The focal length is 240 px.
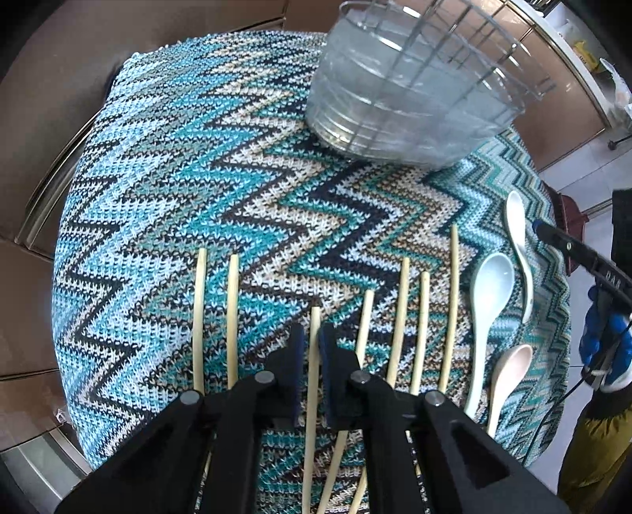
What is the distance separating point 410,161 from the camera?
15.6 cm

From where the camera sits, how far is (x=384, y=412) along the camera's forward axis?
0.060 metres

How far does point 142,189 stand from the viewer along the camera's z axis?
123 millimetres

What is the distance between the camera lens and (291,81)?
163 millimetres

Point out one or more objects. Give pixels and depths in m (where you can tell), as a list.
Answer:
- zigzag knitted cloth (190,178): 0.131 m
- clear plastic utensil holder (403,91)
- pink spoon (510,372)
- pale wooden chopstick (315,316): 0.130 m

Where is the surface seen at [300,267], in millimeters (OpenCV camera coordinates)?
(-7, 1, 134)

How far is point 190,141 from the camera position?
13.6 centimetres

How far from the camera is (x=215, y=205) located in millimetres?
131

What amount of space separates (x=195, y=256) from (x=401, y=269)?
12.3 centimetres

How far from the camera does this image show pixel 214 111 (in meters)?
0.144

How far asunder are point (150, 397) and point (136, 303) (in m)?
0.055

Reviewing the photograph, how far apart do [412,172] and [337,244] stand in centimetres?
8.9

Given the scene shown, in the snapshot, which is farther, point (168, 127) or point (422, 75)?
point (168, 127)

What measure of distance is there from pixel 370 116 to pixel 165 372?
0.183 meters

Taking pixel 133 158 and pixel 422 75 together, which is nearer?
pixel 422 75

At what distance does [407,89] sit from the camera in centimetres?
9.0

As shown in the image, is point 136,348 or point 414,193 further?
point 414,193

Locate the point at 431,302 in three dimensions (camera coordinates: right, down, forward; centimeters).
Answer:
(8.0, 2.4, 14.8)
